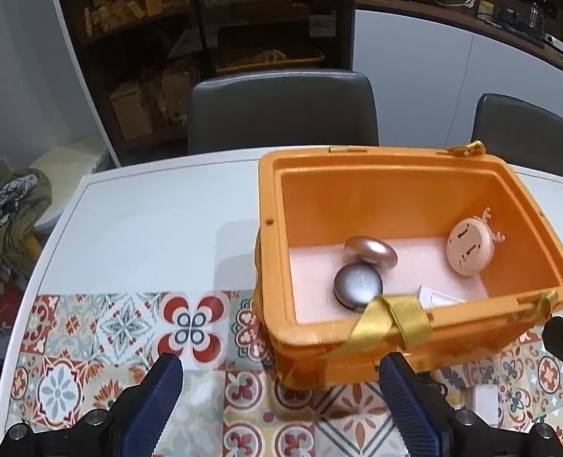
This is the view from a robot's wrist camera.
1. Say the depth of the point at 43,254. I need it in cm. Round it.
43 cm
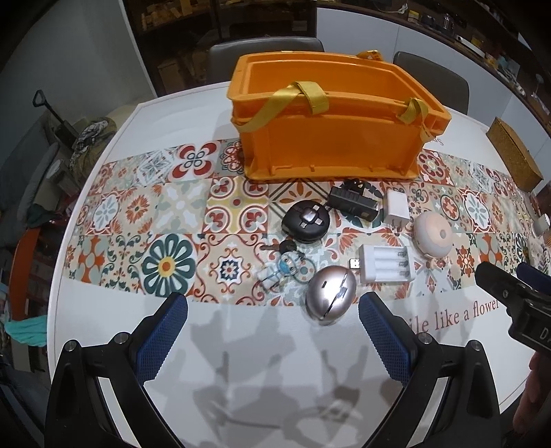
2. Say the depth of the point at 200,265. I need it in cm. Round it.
26 cm
